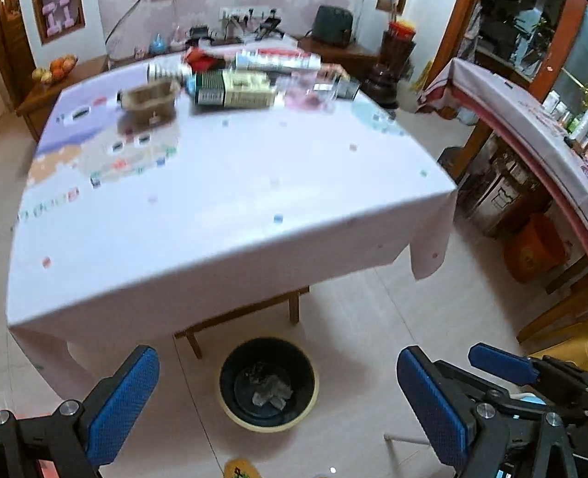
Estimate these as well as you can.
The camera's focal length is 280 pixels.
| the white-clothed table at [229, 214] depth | 31.2 cm |
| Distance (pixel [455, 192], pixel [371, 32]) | 207.8 cm |
